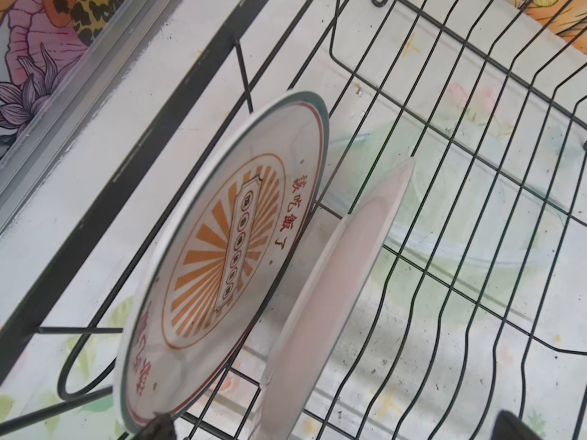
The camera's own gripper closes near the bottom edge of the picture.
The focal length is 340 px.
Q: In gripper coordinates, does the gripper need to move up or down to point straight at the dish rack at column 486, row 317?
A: down
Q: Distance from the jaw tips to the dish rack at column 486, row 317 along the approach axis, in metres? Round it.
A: 0.18 m
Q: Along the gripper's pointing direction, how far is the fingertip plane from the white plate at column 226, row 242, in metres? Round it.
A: 0.10 m
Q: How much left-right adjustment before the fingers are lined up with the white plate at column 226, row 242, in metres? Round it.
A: 0.05 m to the left
